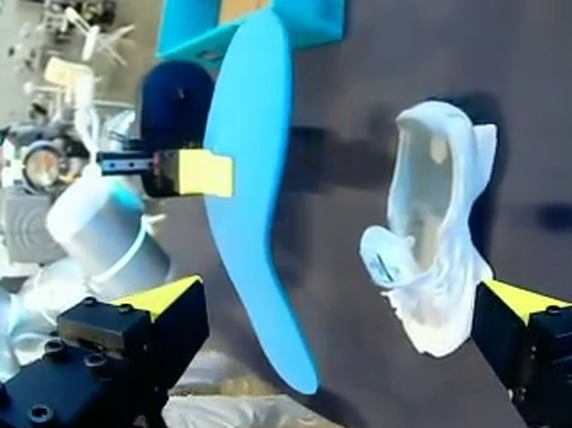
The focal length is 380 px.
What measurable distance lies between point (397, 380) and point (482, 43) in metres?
0.47

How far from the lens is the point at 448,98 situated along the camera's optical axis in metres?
0.40

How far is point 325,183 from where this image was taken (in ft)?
1.83

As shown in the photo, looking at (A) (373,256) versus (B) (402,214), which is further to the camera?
(B) (402,214)

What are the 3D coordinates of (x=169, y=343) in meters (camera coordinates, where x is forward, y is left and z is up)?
(0.091, 0.031, -0.035)

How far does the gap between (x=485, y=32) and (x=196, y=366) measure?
1.49 metres

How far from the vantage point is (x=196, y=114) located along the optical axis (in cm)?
29.7

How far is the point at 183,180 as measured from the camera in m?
0.23

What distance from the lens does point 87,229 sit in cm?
38.7

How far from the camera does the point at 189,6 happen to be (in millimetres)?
684

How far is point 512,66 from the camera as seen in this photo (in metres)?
0.34

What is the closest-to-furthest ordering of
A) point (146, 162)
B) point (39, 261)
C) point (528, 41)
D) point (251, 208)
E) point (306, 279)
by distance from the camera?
point (251, 208)
point (146, 162)
point (528, 41)
point (306, 279)
point (39, 261)

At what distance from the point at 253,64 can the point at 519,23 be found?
1.089 ft

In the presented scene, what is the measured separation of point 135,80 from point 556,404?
3.71 m

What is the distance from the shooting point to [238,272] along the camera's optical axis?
0.25 m

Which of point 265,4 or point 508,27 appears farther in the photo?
point 265,4

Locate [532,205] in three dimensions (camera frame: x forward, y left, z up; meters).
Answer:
(0.343, -0.263, 0.000)

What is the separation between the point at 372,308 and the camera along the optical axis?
0.52 meters

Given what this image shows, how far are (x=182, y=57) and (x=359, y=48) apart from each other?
14.30 inches

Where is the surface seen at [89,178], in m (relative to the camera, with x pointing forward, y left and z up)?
(0.413, 0.242, 0.033)

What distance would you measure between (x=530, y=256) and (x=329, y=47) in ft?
1.35

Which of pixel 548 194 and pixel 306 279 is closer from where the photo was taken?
pixel 548 194

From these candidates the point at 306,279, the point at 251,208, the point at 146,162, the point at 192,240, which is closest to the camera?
the point at 251,208
